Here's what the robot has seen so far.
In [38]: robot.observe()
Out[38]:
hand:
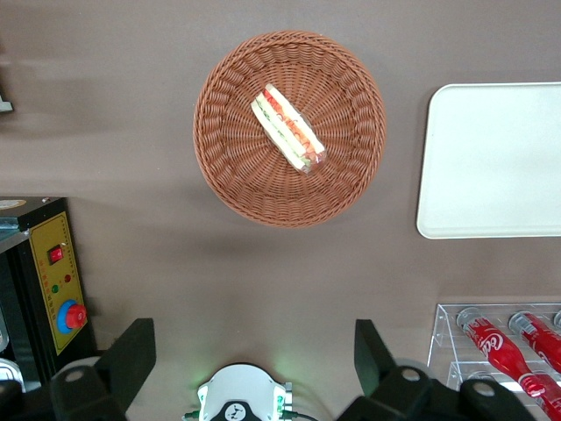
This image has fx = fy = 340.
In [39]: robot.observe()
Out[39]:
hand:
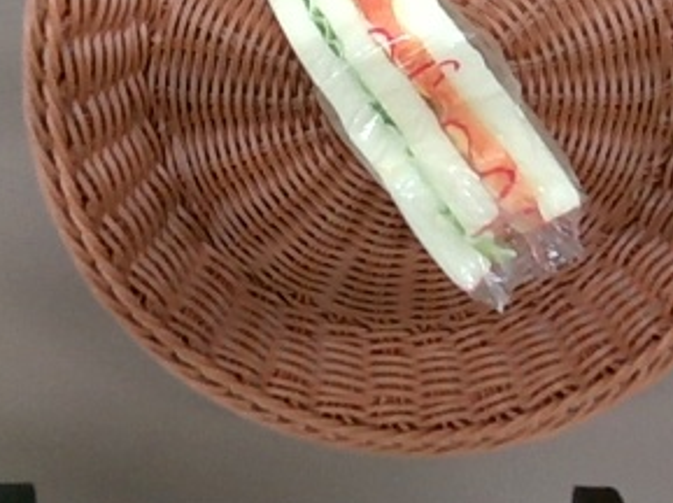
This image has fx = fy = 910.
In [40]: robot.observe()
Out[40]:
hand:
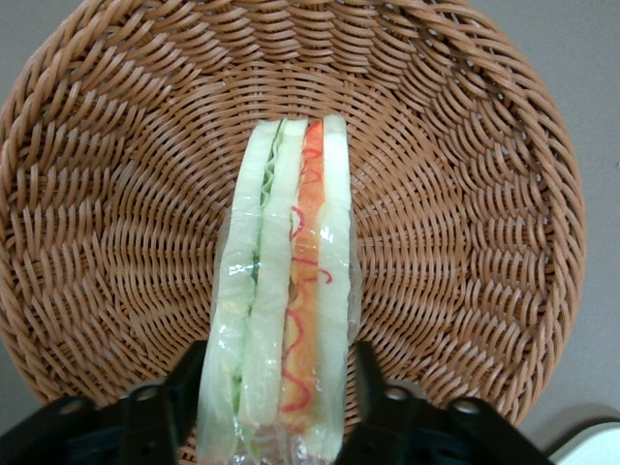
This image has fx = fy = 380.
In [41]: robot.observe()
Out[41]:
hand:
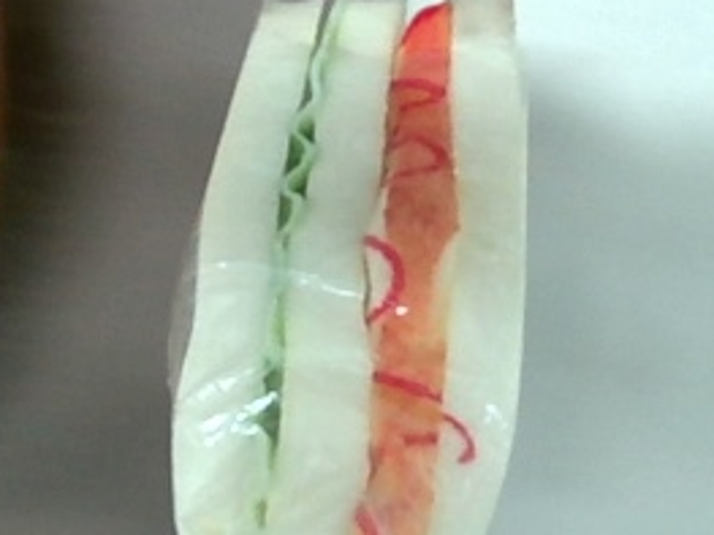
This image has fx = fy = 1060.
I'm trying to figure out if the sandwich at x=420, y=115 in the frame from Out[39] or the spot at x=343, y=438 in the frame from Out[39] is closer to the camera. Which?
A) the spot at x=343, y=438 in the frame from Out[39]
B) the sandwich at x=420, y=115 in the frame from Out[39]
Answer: B
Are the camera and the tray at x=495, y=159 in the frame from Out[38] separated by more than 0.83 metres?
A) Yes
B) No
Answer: B
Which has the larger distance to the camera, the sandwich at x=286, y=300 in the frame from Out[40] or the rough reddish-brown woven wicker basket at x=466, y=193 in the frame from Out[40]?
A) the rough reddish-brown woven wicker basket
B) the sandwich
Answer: A
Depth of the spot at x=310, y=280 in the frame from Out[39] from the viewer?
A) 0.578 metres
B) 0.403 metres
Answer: B
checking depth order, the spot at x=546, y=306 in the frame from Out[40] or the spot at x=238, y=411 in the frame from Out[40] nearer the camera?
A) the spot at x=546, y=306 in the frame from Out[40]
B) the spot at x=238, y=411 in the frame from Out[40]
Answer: B
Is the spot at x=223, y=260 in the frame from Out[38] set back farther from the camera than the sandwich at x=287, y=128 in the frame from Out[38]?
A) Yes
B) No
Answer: A
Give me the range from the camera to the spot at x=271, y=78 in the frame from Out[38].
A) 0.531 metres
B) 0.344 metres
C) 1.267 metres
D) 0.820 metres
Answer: A
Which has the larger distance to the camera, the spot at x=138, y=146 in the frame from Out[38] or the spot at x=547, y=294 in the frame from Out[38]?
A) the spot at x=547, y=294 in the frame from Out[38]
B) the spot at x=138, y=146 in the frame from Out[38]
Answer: A
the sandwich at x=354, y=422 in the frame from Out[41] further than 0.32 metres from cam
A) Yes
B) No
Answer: B
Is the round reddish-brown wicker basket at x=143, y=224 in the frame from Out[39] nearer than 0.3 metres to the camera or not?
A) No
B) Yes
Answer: A
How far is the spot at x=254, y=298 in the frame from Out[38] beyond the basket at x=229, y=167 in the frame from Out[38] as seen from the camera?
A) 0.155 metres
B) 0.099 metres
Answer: B
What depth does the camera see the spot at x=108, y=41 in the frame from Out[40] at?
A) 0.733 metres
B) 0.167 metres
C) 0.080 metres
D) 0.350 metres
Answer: B
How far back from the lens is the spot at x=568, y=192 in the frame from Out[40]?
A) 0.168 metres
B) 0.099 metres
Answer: A
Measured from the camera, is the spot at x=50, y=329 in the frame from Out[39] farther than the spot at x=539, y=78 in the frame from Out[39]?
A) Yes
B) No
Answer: A
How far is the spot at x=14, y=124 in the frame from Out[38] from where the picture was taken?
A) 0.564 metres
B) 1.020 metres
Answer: A
